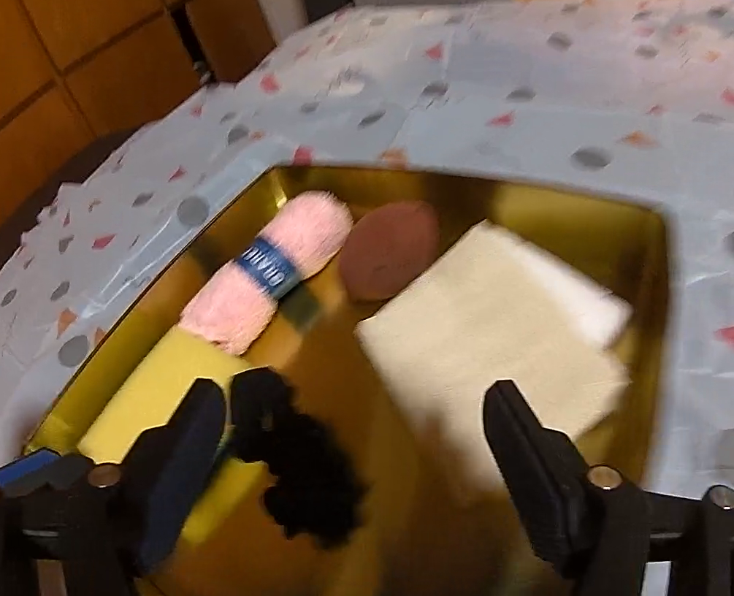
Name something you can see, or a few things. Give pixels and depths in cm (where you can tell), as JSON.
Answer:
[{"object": "tray", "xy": [656, 326]}, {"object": "scrunchie", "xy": [304, 472], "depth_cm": 18.5}]

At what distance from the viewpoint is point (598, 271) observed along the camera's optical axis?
0.787 feet

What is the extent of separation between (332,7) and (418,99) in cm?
74.8

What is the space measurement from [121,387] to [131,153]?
0.48 m

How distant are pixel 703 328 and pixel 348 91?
0.48 meters

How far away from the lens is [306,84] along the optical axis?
0.55 metres

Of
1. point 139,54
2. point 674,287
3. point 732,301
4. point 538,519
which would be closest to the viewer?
point 538,519

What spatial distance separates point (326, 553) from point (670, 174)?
1.131ft

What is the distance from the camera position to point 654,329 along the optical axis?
0.594ft

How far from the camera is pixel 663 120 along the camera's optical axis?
0.33 m

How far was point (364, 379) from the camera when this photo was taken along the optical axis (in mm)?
242

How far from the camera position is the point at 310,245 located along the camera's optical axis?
0.28 m

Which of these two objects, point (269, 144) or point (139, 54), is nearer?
point (269, 144)

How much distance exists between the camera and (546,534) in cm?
7.2

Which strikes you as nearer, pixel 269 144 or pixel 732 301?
pixel 732 301

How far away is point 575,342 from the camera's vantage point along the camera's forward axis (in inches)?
6.99

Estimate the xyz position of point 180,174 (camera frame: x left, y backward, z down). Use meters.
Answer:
(0.225, -0.495, -0.147)

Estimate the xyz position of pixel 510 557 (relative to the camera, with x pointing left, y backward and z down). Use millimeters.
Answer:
(-61, -160, 110)
